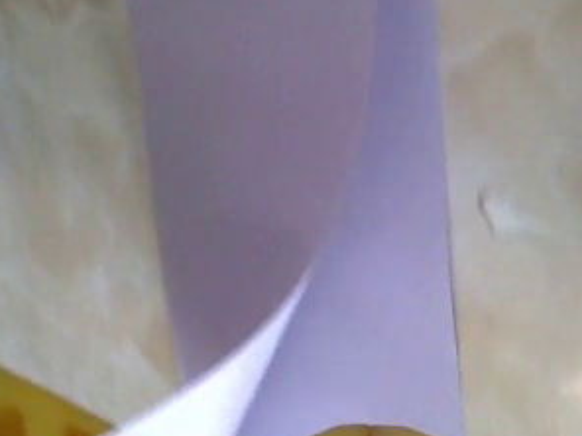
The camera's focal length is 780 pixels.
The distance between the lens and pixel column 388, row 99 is 0.145 m.
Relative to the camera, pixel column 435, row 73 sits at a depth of 0.135 m.
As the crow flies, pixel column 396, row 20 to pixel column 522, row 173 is 0.037 m.
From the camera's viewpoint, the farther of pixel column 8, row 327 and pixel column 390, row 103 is pixel column 8, row 327.
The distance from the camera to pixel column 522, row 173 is 0.126 m.
